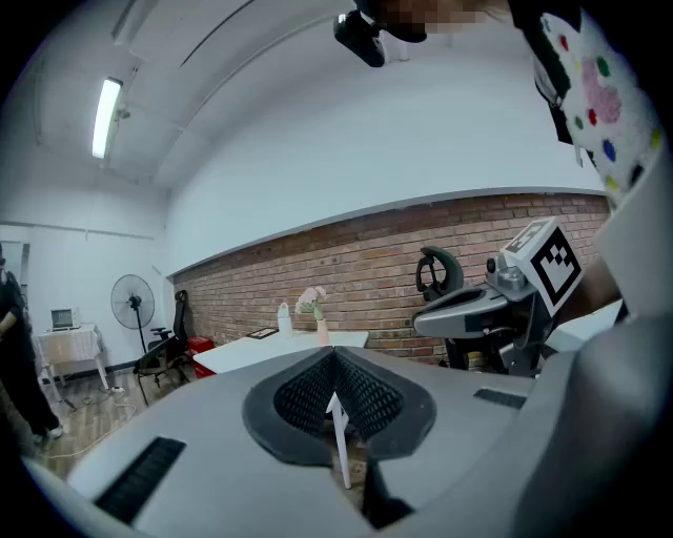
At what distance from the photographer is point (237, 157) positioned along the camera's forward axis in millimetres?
1253

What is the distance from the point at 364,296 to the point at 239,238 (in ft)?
3.443

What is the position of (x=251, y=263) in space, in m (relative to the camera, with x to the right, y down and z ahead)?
(-0.704, -0.040, 1.271)

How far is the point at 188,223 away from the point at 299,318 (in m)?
1.938

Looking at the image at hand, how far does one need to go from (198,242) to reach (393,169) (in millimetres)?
1972

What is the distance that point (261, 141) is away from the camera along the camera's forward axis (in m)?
1.130

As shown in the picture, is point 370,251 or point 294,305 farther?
point 294,305

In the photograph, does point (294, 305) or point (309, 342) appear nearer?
point (309, 342)

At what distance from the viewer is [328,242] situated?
1.013 meters

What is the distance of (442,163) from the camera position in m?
0.642

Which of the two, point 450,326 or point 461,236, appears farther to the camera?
point 461,236

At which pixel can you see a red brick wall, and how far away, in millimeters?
(368, 272), 912 millimeters

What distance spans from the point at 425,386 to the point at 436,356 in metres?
0.992

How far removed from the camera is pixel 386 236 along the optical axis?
87.9 cm

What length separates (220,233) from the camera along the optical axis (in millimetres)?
1258

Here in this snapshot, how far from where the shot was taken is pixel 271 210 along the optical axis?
1.025 m

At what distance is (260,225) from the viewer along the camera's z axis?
1.061m

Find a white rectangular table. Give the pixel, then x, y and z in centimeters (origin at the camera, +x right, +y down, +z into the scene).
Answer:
[263, 352], at (-36.1, 43.6, 71.7)

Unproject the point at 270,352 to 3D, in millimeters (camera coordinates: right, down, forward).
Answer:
(-318, 428, 712)

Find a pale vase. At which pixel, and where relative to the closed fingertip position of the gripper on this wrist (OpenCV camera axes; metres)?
[323, 334], offset (-0.062, 0.291, 0.665)
